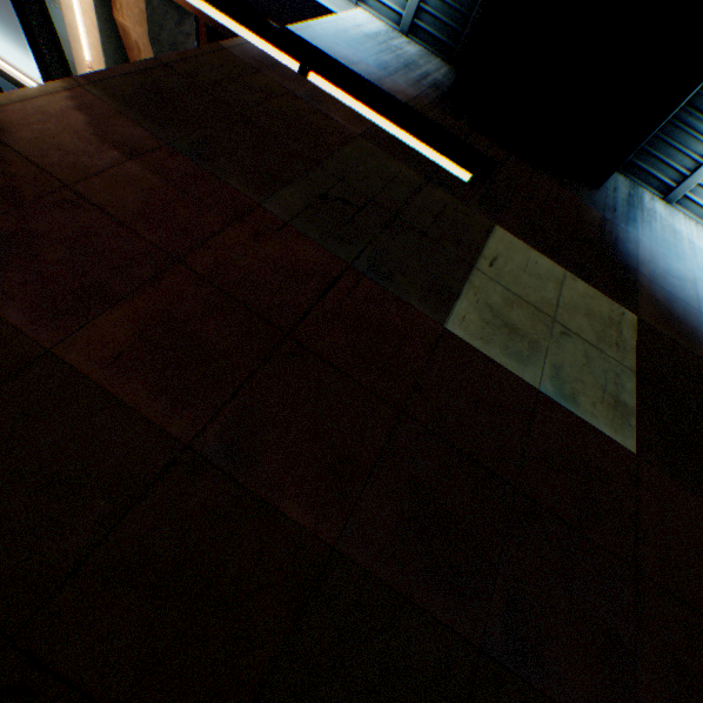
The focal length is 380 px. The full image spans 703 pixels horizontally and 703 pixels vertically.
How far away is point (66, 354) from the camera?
11.0 ft

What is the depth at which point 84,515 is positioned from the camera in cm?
283

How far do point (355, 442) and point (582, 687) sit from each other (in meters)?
2.84

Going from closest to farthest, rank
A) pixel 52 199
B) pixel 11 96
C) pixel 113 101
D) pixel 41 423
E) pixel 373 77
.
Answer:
pixel 41 423 < pixel 52 199 < pixel 11 96 < pixel 113 101 < pixel 373 77

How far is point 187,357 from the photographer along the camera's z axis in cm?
369

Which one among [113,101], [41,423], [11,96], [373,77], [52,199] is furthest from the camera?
[373,77]

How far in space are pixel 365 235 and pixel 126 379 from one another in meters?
3.60

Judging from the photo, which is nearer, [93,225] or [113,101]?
[93,225]

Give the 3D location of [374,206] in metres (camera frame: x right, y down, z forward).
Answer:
(0.37, -2.30, 5.91)

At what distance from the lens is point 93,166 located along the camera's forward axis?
4537 mm

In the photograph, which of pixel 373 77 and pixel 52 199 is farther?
pixel 373 77

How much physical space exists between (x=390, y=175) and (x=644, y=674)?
23.2 feet

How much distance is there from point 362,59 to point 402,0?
11.5 feet

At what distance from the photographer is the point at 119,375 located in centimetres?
341

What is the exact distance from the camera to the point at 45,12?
18.5 ft

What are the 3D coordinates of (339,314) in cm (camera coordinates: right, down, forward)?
(-15, -45, 456)

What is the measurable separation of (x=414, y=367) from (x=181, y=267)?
2.89 m

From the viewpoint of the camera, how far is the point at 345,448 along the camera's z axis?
3.72 metres

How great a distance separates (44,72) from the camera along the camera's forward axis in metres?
6.21

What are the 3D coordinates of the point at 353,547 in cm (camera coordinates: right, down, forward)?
(2, 169, 329)

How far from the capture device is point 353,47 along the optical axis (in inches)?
351

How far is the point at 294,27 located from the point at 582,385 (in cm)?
961

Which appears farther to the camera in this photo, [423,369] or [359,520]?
[423,369]
